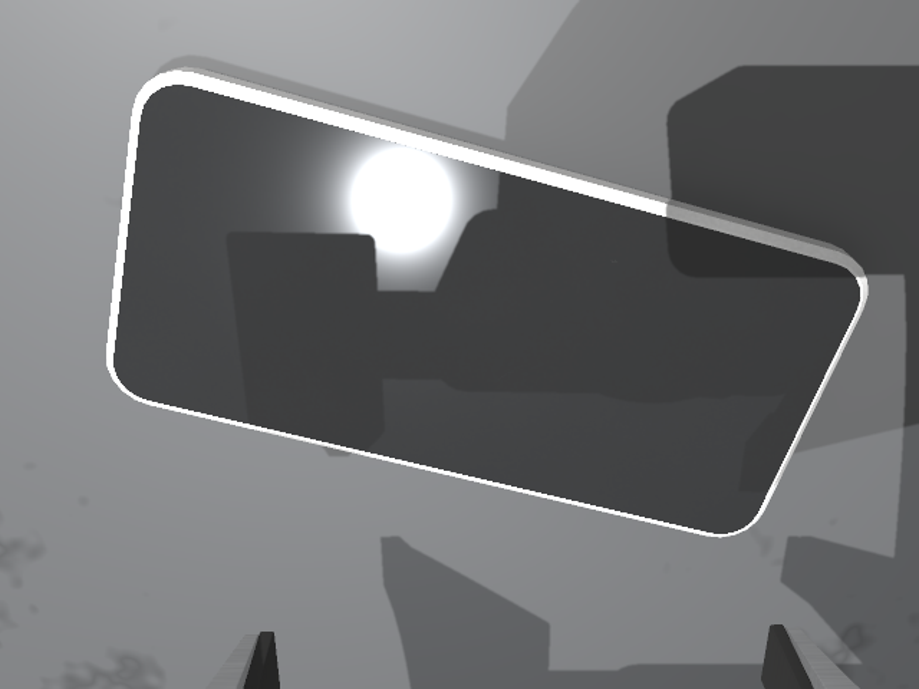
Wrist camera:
gripper move to the phone (L/R, U/D, F/B): left 0.4 inches; up 1.9 inches; forward 1.7 inches
the spot at pixel (274, 218) left-right relation to gripper: left
wrist cam up-down from the tool axis to the spot at pixel (274, 218): up 2.6 inches
